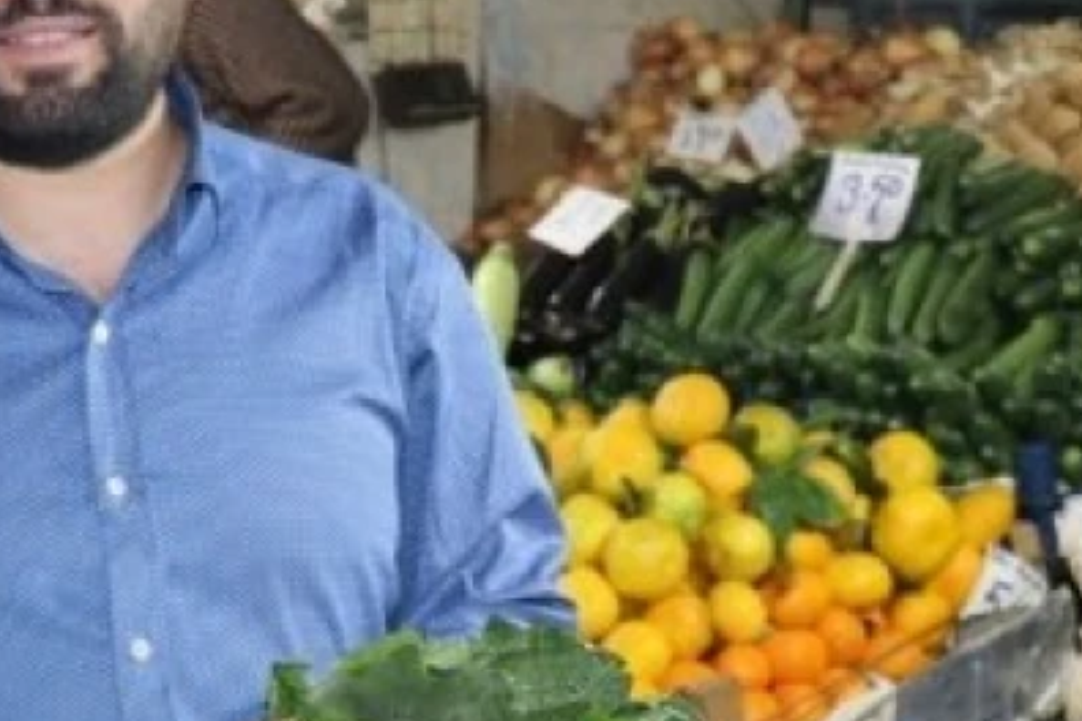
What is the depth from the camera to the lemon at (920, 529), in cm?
464.5
